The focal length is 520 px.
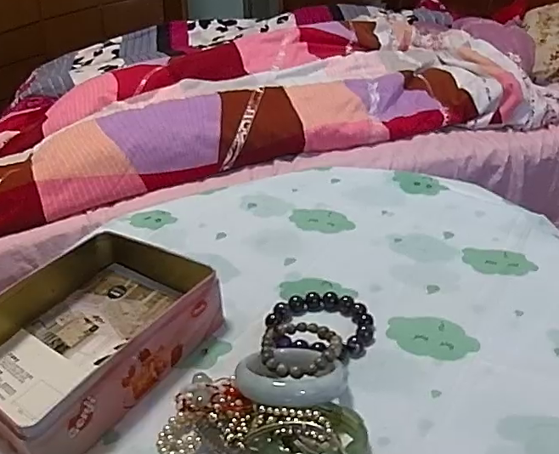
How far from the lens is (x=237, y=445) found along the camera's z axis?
0.29 meters

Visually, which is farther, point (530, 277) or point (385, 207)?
point (385, 207)

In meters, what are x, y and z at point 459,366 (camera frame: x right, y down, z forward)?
(0.125, 0.095, 0.338)

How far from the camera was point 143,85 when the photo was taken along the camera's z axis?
1.23 m

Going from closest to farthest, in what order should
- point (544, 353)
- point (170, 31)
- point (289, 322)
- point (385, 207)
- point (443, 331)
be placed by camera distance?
point (544, 353) → point (443, 331) → point (289, 322) → point (385, 207) → point (170, 31)

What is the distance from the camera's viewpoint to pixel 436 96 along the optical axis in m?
1.24

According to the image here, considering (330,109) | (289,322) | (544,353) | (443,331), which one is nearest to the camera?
(544,353)

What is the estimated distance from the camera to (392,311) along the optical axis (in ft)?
1.32

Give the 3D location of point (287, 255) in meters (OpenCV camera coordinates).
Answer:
(0.008, 0.027, 0.488)

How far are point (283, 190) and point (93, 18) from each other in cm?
299.5

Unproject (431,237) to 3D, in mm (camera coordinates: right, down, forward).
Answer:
(146, 8, 487)

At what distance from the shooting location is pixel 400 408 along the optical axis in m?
0.31

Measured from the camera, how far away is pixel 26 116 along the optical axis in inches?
56.62

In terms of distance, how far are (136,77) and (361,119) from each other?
57.2 cm

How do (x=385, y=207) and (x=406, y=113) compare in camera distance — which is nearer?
(x=385, y=207)

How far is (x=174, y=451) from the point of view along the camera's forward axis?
29.8 centimetres

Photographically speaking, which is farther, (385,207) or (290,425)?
(385,207)

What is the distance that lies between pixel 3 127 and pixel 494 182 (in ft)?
4.51

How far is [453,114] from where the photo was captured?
3.990 ft

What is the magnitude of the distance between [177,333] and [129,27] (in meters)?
3.21

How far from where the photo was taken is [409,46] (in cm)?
160.7

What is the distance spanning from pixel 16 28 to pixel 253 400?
3.37 m

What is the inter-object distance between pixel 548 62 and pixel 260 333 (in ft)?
4.83
